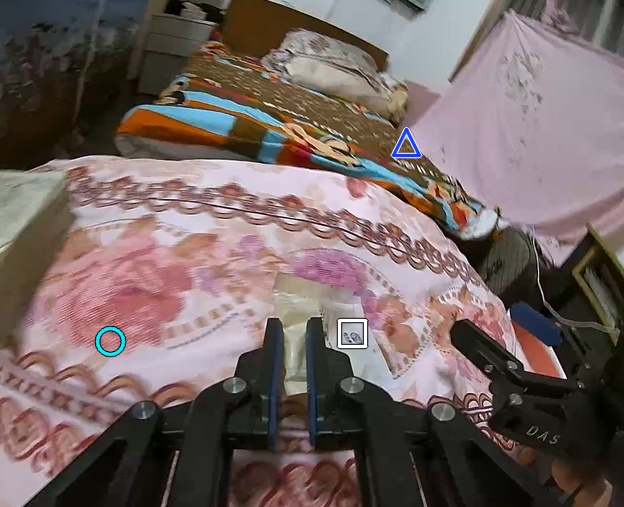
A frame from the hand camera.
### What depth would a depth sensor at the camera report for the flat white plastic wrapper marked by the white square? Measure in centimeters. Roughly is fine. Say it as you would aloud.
fifteen centimetres

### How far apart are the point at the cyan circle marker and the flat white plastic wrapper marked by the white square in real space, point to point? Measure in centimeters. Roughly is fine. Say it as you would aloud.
twelve centimetres

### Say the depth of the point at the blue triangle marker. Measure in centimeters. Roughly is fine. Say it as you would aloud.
one hundred fifty-five centimetres

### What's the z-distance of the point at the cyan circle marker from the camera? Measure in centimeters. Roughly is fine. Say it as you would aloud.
eleven centimetres

